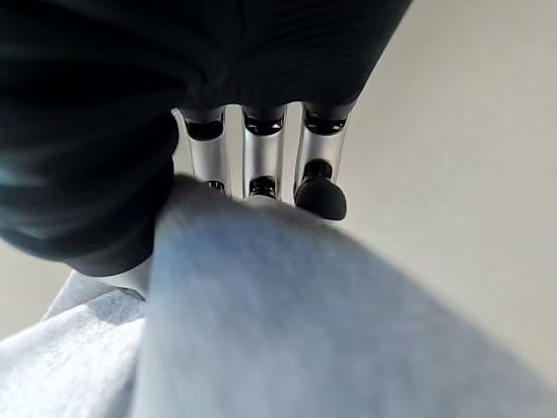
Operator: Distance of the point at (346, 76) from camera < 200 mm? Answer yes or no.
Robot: yes
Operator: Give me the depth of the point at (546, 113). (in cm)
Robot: 46.6 cm
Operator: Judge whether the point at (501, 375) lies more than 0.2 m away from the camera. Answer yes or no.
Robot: no
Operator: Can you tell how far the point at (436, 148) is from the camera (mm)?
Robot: 494 mm
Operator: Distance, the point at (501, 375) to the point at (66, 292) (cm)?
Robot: 14.3 cm
